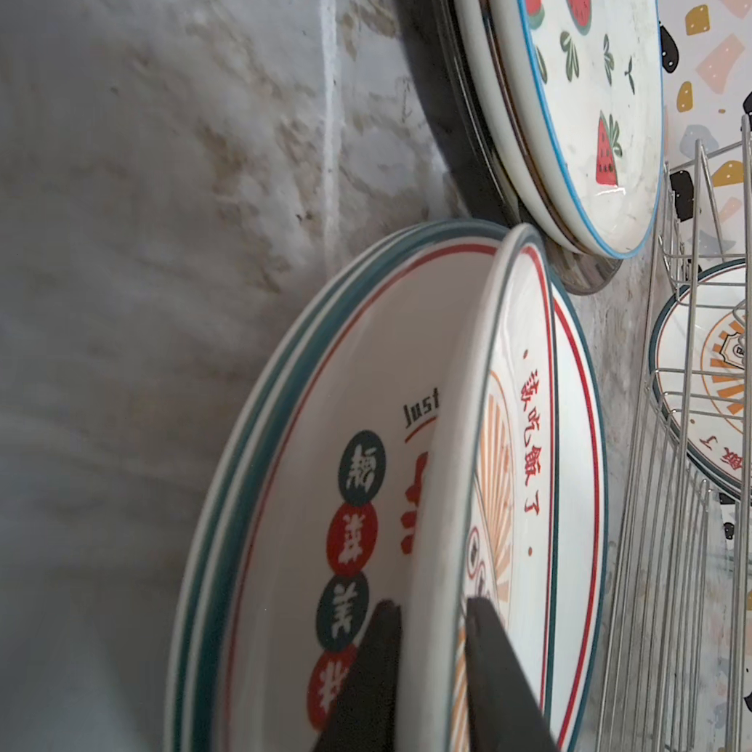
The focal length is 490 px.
What is the lateral distance, with direction, from the gripper tips to the red-lettered plate at (348, 521)? Use centimetres. Positive means right.
Answer: -2.1
Would moving the gripper 5 cm in its pointing direction leave it still before the red-lettered plate at (348, 521)? True or false?
Answer: False
